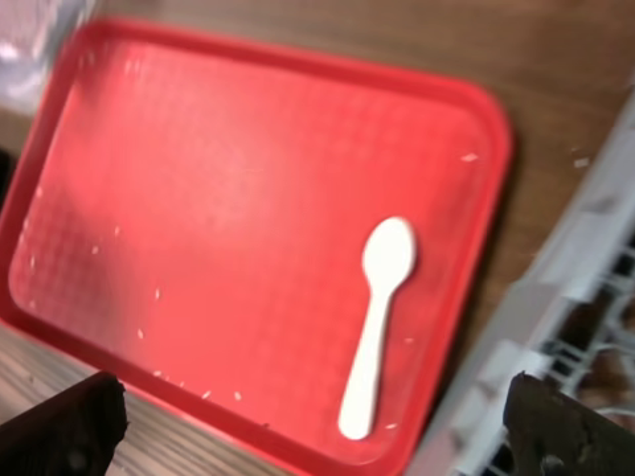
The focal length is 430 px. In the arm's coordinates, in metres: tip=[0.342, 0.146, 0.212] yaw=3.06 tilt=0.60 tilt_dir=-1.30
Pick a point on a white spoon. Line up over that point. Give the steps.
White spoon: pixel (377, 324)
Going straight down, the gripper lands at: (384, 323)
Gap right in the image ≈ -0.005 m
Gap up in the image ≈ 0.000 m
Image right, in the arm's axes = (cos(yaw), sin(yaw)) = (cos(3.06), sin(3.06)) = (-0.997, 0.082)
Image up, in the arm's axes = (-sin(yaw), cos(yaw)) = (-0.082, -0.997)
Move = gap right · image right + gap up · image up = -0.005 · (-0.997, 0.082) + 0.000 · (-0.082, -0.997) = (0.005, 0.000) m
Goal = tip + move = (0.342, 0.146) + (0.005, 0.000) = (0.347, 0.146) m
Length of the move = √(0.005² + 0.000²) = 0.005 m
Lined up before moving (within 0.02 m)? 0.005 < 0.02, so yes
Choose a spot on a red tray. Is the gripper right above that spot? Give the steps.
Red tray: pixel (225, 185)
Going straight down, the gripper lands at: (384, 323)
Gap right in the image ≈ -0.128 m
Gap up in the image ≈ 0.108 m
Image right, in the arm's axes = (cos(yaw), sin(yaw)) = (cos(3.06), sin(3.06)) = (-0.997, 0.082)
Image up, in the arm's axes = (-sin(yaw), cos(yaw)) = (-0.082, -0.997)
Move = gap right · image right + gap up · image up = -0.128 · (-0.997, 0.082) + 0.108 · (-0.082, -0.997) = (0.119, -0.118) m
Goal = tip + move = (0.342, 0.146) + (0.119, -0.118) = (0.461, 0.028) m
Length of the move = √(0.119² + (-0.118)²) = 0.168 m
Lined up (within 0.02 m)? 0.168 ≥ 0.02, so no
